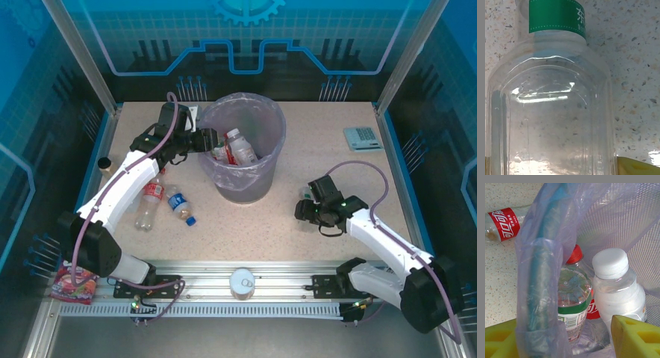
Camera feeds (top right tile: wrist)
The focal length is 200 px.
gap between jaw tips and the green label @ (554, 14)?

Approx. 7.1 cm

